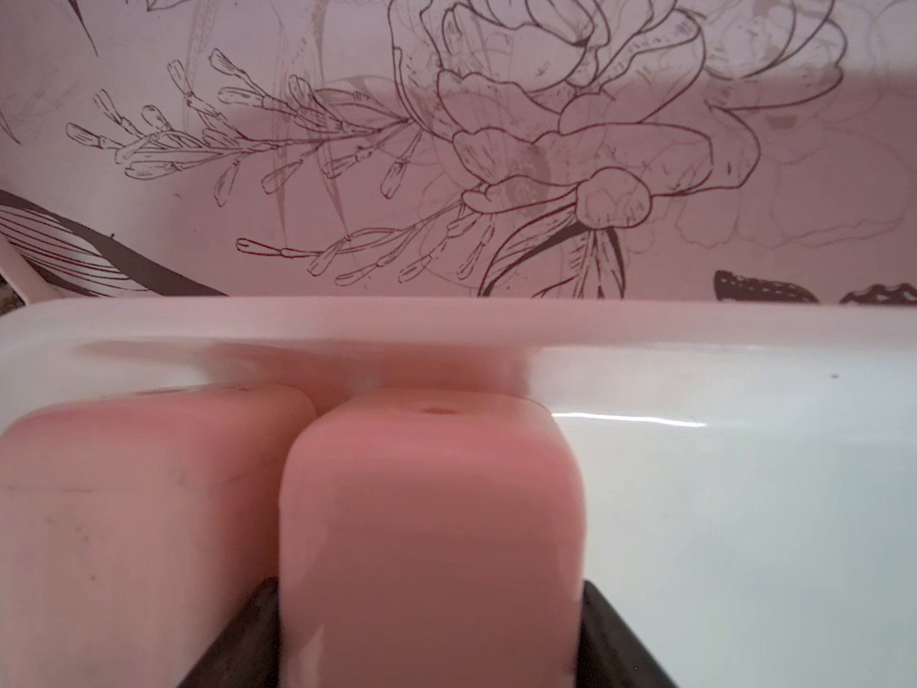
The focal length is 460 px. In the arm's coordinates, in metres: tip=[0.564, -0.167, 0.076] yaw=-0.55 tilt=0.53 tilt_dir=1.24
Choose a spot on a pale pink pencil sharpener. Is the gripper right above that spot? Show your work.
Pale pink pencil sharpener: at (432, 511)
Spot straight below the gripper: (427, 604)
Error right in the image ~ 0.003 m
Error up in the image ~ 0.025 m
Image right, in the arm's axes = (cos(yaw), sin(yaw)) = (cos(-0.55), sin(-0.55)) = (0.853, -0.523)
Image up, in the arm's axes = (-sin(yaw), cos(yaw)) = (0.523, 0.853)
Move = error right * image right + error up * image up = 0.003 * (0.853, -0.523) + 0.025 * (0.523, 0.853) = (0.016, 0.020) m
Goal = tip + move = (0.564, -0.167) + (0.016, 0.020) = (0.580, -0.147) m
Length of the move = sqrt(0.016**2 + 0.020**2) = 0.026 m
Lined up (within 0.02 m)? 0.026 >= 0.02, so no
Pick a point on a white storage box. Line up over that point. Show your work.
White storage box: at (290, 322)
Spot straight below the gripper: (427, 604)
Error right in the image ~ -0.025 m
Error up in the image ~ 0.054 m
Image right, in the arm's axes = (cos(yaw), sin(yaw)) = (cos(-0.55), sin(-0.55)) = (0.853, -0.523)
Image up, in the arm's axes = (-sin(yaw), cos(yaw)) = (0.523, 0.853)
Move = error right * image right + error up * image up = -0.025 * (0.853, -0.523) + 0.054 * (0.523, 0.853) = (0.007, 0.059) m
Goal = tip + move = (0.564, -0.167) + (0.007, 0.059) = (0.571, -0.108) m
Length of the move = sqrt(0.007**2 + 0.059**2) = 0.059 m
Already lined up (within 0.02 m)? 0.059 >= 0.02, so no
